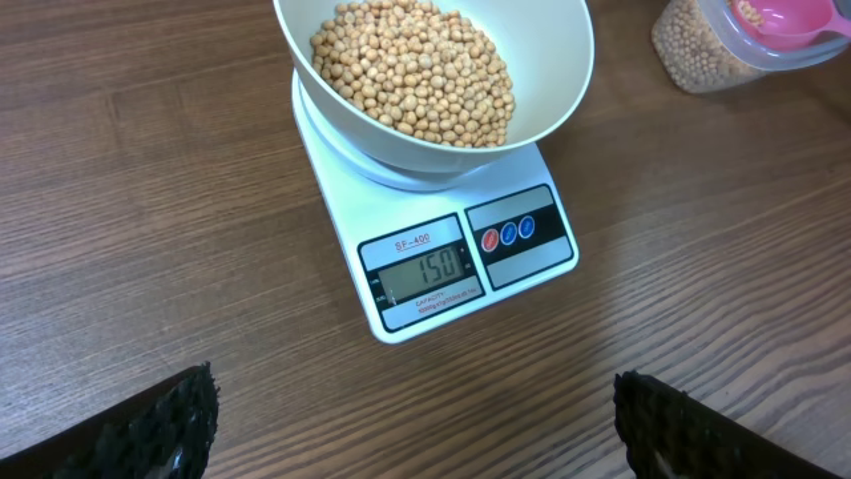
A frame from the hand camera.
In reality, the display is 2.0 cm wide.
The distance of the display at pixel <432, 268> from the white bowl at pixel <539, 32> is about 15.8 cm.
Relative to the camera, the white bowl sits at a depth of 26.3 cm.
